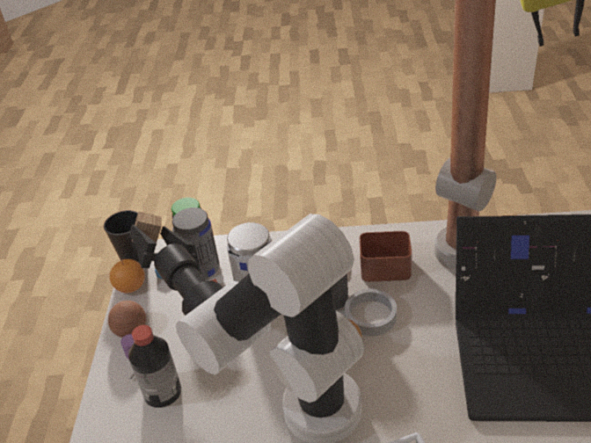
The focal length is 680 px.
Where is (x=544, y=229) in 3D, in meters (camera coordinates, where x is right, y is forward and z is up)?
(0.415, 1.122, -0.014)

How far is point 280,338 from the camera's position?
1.20 metres

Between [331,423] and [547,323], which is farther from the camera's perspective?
[547,323]

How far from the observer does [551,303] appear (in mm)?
1156

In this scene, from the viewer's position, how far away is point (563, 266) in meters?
1.14

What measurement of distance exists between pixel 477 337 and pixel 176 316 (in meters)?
0.54

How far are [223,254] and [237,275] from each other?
0.499 feet

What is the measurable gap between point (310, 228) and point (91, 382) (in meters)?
0.54

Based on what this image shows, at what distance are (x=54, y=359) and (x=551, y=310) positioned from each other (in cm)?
158.6

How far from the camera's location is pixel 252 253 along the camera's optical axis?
47.08 inches

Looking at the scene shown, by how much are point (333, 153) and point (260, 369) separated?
1843 millimetres

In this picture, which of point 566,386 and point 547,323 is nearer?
point 566,386

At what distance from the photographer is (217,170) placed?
2873 mm

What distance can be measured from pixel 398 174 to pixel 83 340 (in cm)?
135.1

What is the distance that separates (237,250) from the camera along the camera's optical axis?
1.20 m

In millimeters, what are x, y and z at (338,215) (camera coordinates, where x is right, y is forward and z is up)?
(162, 2578, 22)

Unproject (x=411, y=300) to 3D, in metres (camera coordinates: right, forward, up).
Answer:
(0.212, 1.241, -0.144)

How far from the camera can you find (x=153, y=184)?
283.9 cm

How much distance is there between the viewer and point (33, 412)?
2.01 metres

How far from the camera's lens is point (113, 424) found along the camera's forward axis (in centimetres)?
109.5
